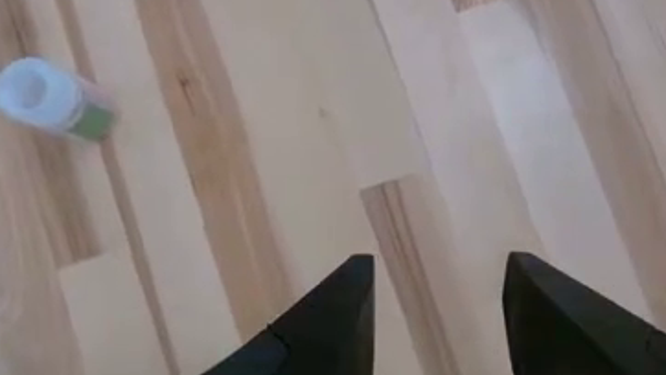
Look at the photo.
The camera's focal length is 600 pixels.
(1) How far does the surface at (622, 346) lie from the point of view of this shot?
Solution: The surface at (622, 346) sits about 6.7 cm away.
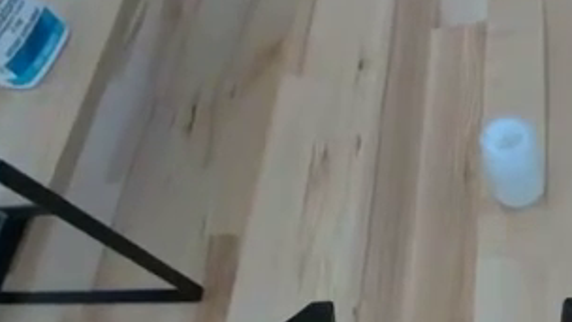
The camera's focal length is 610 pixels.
(2) How far does the surface at (172, 66) lie from the point of view of this shot?
Solution: The surface at (172, 66) sits about 61.3 cm away.
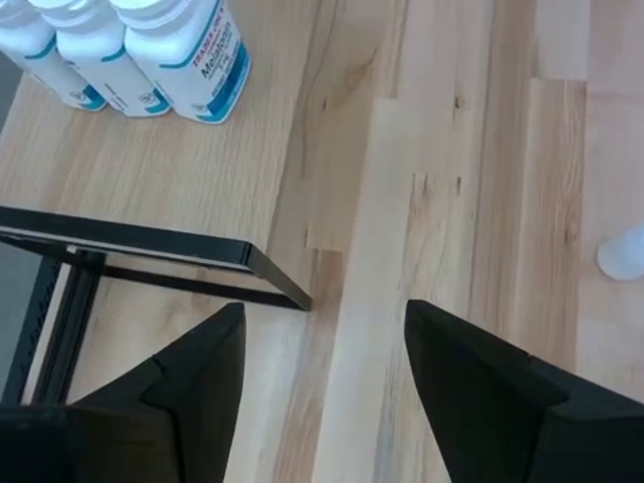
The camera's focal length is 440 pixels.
(3) How far does the surface at (553, 197) lie from the point of view of this shot?
Solution: The surface at (553, 197) sits about 36.5 cm away.
